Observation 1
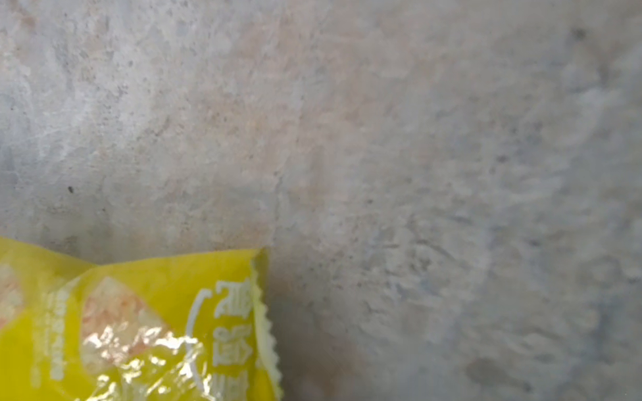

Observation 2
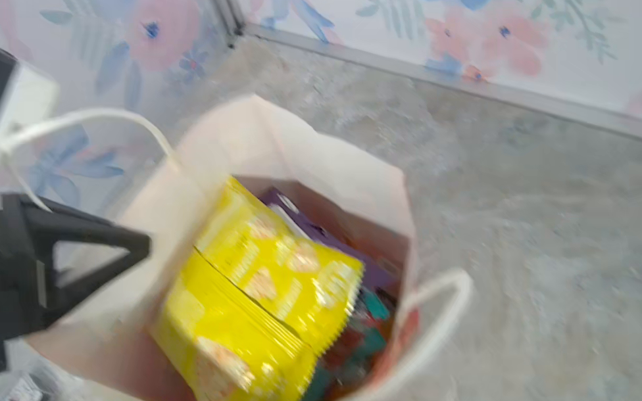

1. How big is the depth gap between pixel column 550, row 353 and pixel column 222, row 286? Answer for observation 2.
0.156 meters
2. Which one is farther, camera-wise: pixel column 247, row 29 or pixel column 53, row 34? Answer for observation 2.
pixel column 247, row 29
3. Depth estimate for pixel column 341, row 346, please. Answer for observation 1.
0.088 meters
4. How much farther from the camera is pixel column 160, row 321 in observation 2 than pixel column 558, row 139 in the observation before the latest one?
0.219 meters
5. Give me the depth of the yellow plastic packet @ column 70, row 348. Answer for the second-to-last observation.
0.088 meters
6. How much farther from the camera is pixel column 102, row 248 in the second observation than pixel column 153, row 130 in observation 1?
0.156 meters
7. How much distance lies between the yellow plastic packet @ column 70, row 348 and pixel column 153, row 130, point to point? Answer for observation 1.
0.053 meters
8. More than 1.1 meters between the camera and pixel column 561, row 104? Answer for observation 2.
no
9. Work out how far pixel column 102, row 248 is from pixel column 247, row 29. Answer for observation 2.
0.605 meters
